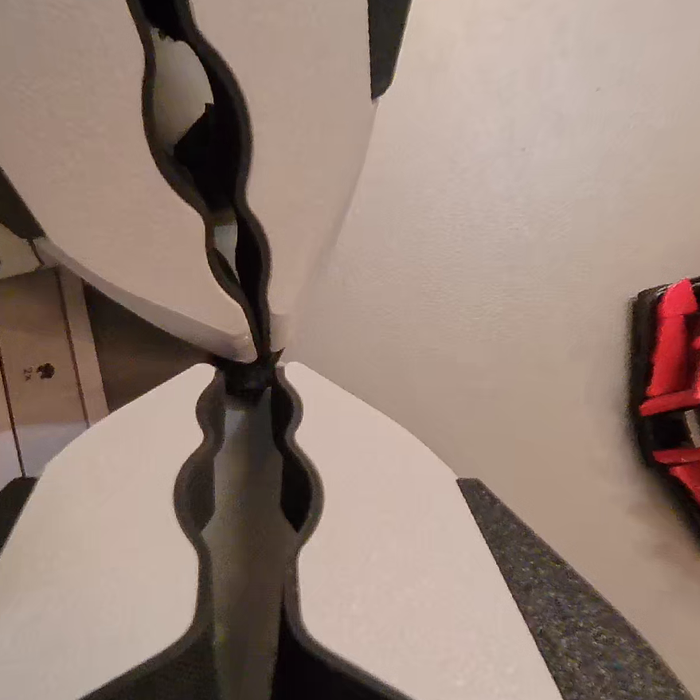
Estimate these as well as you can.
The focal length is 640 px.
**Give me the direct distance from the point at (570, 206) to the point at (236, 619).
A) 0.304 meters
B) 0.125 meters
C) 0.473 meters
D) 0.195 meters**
B)

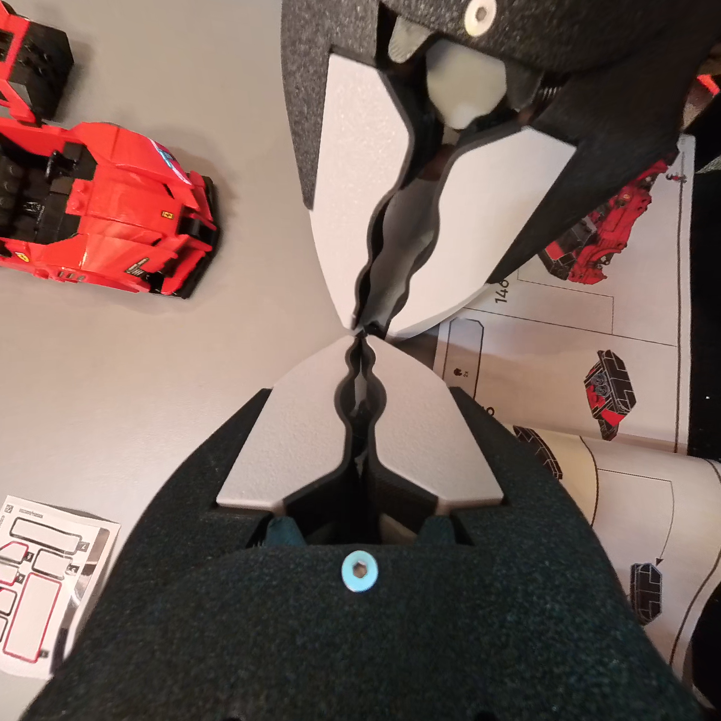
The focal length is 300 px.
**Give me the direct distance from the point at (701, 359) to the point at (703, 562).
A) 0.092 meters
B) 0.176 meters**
A)

